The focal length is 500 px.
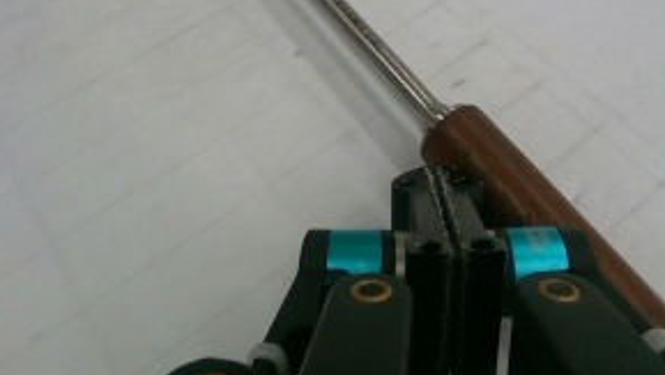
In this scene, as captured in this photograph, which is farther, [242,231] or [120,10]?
[120,10]

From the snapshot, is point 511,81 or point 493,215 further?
point 511,81

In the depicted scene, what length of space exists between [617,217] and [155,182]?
0.109 meters

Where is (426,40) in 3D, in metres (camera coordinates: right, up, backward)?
(0.026, 0.041, -0.138)

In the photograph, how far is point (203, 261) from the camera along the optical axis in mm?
115

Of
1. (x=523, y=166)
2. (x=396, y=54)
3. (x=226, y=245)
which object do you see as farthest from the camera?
(x=396, y=54)

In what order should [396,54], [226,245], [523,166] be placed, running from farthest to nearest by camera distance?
[396,54] → [226,245] → [523,166]

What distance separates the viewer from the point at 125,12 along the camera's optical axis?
0.511ft

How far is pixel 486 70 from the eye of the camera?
0.130 metres

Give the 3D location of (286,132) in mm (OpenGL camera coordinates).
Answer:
(-11, 14, -128)

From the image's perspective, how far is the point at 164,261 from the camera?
0.116 metres

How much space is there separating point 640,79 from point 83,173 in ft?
0.473

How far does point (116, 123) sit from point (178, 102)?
1.7cm

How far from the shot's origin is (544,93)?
125 millimetres

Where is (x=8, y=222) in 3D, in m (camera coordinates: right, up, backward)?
(-0.077, -0.008, -0.126)

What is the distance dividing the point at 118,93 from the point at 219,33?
32 millimetres

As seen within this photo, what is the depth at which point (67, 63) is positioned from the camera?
0.148 m

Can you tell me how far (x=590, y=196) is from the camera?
11.0cm

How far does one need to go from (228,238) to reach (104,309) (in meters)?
0.030

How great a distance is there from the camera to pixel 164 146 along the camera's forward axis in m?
0.131

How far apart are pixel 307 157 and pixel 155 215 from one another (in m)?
0.038

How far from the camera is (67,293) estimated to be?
115 millimetres

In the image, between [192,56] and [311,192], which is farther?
[192,56]
